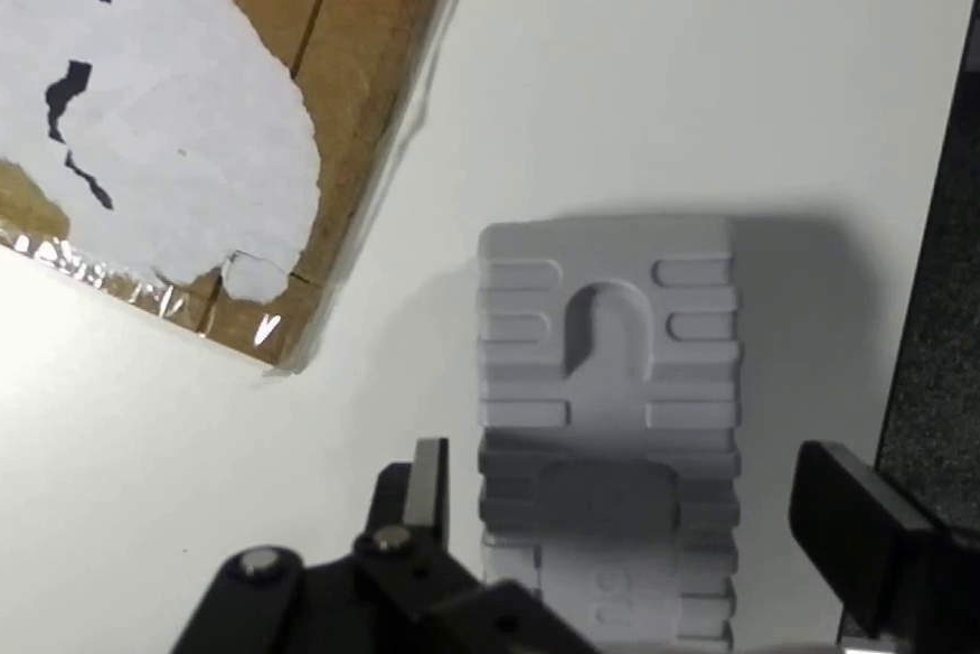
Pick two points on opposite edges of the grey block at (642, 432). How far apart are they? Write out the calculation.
Physical size ~ 5.0 cm
Endpoints: (481, 432), (735, 432)
Size in the image = 735 - 481 = 254 px
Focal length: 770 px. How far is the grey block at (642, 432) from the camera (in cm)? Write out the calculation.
Depth = focal length * physical size / size in the image = 770 * 5.0 / 254 = 15.2 cm
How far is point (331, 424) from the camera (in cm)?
21.9
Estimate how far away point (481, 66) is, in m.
0.195
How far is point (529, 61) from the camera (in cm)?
19.3
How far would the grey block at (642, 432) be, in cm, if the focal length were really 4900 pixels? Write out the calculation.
Depth = focal length * physical size / size in the image = 4900 * 5.0 / 254 = 96.5 cm
